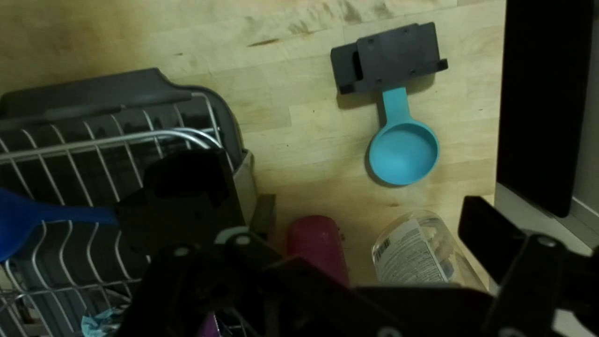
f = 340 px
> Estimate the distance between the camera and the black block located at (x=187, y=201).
The camera is 9.3 inches from the black block located at (x=187, y=201).
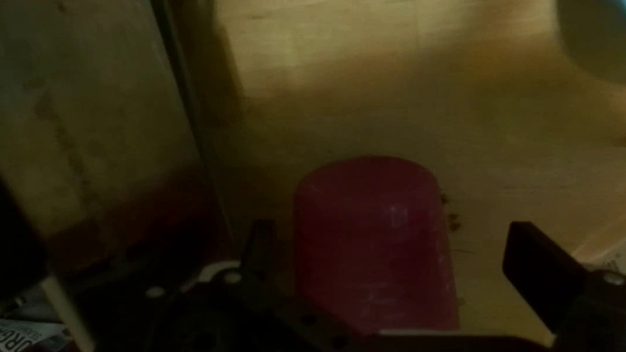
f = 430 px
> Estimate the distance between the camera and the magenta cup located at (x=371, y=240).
The camera is 6.1 inches from the magenta cup located at (x=371, y=240).
